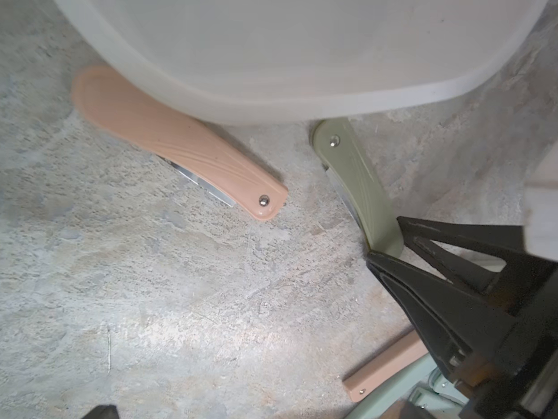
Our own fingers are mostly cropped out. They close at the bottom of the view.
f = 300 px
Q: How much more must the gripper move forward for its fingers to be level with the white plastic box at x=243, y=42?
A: 9 centimeters ahead.
